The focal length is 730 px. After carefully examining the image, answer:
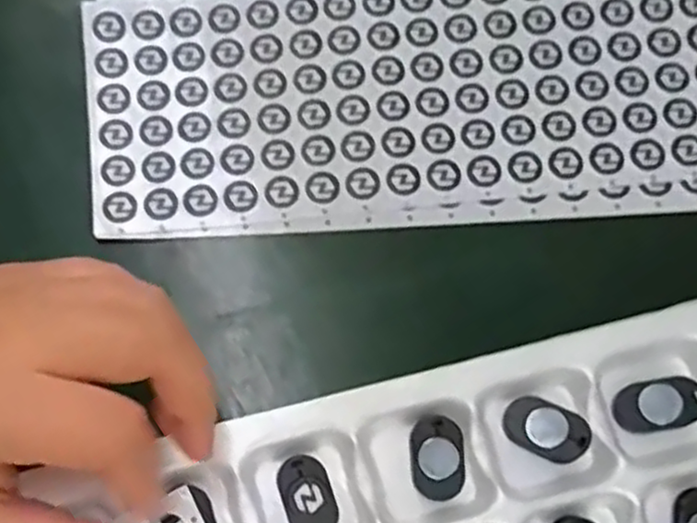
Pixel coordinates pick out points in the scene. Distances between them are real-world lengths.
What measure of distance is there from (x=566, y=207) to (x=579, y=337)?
0.069m

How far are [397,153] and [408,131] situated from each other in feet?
0.035

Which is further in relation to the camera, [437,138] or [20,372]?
[437,138]

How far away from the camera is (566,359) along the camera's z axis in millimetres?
260

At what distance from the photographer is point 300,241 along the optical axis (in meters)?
0.300

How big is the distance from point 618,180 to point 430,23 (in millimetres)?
103

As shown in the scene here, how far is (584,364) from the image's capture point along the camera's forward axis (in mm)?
260

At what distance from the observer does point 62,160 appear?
326 mm

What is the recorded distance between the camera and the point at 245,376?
27.7 cm

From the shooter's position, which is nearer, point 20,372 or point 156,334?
point 20,372

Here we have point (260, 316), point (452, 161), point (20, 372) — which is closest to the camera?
point (20, 372)

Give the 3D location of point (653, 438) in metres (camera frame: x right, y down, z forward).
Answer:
(0.106, 0.064, 0.264)

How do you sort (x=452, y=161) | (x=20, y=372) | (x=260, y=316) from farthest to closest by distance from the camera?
(x=452, y=161) > (x=260, y=316) > (x=20, y=372)

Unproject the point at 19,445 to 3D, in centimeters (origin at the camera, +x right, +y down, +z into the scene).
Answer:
(-8.5, 4.7, 17.6)

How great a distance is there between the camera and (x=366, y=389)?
253 mm

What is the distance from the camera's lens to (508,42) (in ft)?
1.098

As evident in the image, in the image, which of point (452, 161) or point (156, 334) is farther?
point (452, 161)

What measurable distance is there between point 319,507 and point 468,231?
0.128 metres

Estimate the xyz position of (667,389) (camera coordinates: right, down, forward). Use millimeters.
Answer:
(108, 45, 260)

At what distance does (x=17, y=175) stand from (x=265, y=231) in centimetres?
11.9

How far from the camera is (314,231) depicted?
302mm

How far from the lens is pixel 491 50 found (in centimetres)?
33.3

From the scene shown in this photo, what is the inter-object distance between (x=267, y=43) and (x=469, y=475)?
0.651 ft
